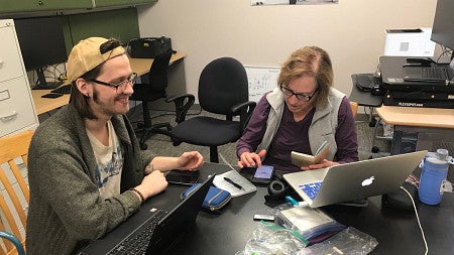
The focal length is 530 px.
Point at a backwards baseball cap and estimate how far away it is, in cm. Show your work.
Location: (89, 56)
Edges: (67, 69), (120, 45)
Size in the image = sqrt((120 - 67)^2 + (69 - 45)^2) = 58 px
True size ≈ 18.8 cm
Distance from the camera = focal length * true size / size in the image = 530 * 18.8 / 58 = 171.8 cm
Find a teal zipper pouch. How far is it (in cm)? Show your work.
Location: (211, 198)
Edges: (183, 192), (228, 202)
Size in the image = sqrt((228 - 183)^2 + (202 - 192)^2) = 46 px
True size ≈ 15.4 cm
Distance from the camera = focal length * true size / size in the image = 530 * 15.4 / 46 = 177.4 cm
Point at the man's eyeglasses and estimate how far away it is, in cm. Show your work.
Location: (119, 85)
Edges: (90, 81), (134, 81)
Size in the image = 134 - 90 = 44 px
True size ≈ 14.9 cm
Distance from the camera = focal length * true size / size in the image = 530 * 14.9 / 44 = 179.5 cm
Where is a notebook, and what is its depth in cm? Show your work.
Location: (354, 178)
Edges: (296, 190), (425, 154)
Size in the image = sqrt((425 - 296)^2 + (190 - 154)^2) = 134 px
True size ≈ 41.7 cm
Distance from the camera = focal length * true size / size in the image = 530 * 41.7 / 134 = 164.9 cm
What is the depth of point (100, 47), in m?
1.709
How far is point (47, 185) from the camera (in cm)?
161.3
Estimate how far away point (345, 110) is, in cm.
220.0
